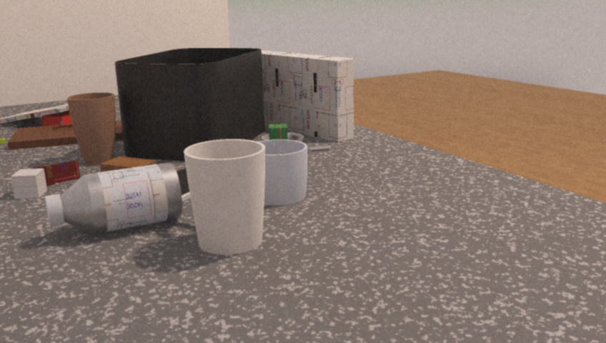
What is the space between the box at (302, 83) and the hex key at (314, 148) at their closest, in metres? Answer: Roughly 0.042 meters
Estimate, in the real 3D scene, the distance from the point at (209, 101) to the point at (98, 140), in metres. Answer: Roughly 0.164 meters
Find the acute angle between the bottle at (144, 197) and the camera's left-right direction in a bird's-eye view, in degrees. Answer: Roughly 27°
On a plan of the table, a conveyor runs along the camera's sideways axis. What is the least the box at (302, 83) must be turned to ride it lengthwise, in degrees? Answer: Roughly 48°
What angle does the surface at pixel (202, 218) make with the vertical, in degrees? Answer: Roughly 5°
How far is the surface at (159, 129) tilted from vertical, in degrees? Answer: Roughly 0°
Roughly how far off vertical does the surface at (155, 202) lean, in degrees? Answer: Roughly 1°
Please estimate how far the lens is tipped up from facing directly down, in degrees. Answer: Roughly 73°
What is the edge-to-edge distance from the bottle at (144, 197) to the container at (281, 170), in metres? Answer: Roughly 0.088 meters
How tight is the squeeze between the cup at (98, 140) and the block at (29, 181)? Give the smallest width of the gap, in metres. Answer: Roughly 0.105 meters
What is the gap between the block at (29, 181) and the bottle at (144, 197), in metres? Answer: Roughly 0.124 meters
